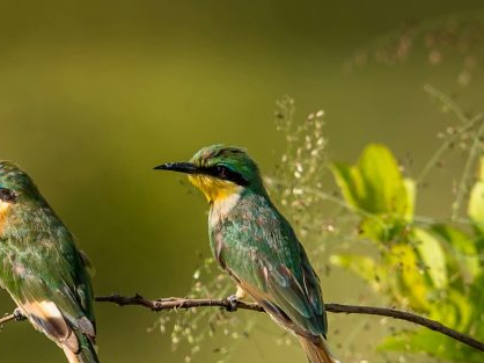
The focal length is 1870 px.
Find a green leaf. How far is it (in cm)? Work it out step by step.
Position in the image: (378, 193)
Edges: (360, 154), (398, 237)
Span in pixels = √((398 − 360)² + (237 − 154)²) = 91 px
Physical span ≈ 4.7 cm
Distance = focal length × physical span / span in pixels = 1870 × 4.7 / 91 = 96.6 cm
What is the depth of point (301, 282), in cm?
83.8
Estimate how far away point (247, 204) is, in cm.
90.7
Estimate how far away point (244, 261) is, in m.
0.875
